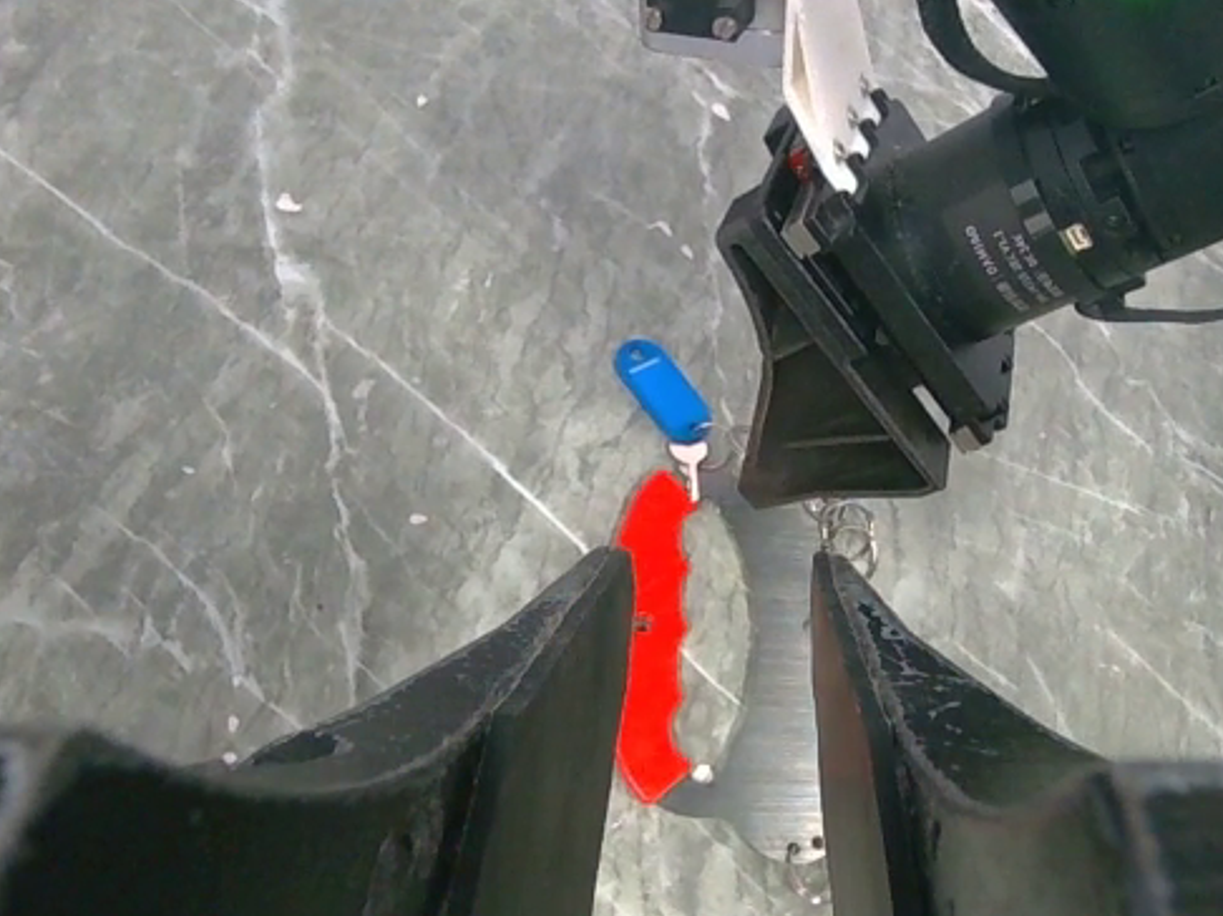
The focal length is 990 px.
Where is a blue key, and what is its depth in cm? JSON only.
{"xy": [647, 373], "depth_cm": 38.5}
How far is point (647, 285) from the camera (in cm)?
40.8
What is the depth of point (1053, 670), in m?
0.381
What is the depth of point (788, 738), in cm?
34.1
